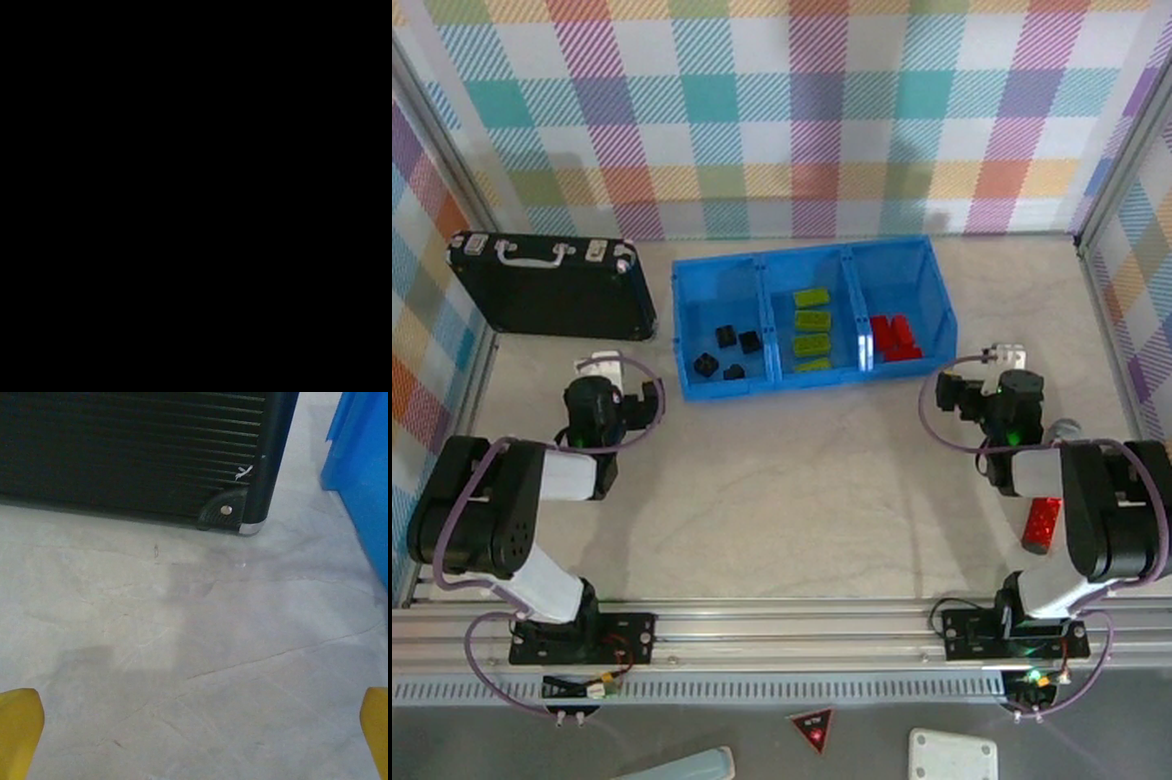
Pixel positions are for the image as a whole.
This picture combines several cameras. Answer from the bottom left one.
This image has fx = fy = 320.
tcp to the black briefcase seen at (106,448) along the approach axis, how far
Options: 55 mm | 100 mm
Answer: 100 mm
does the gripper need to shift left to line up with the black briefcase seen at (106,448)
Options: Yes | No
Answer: Yes
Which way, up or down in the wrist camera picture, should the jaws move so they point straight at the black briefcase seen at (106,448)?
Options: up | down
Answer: up
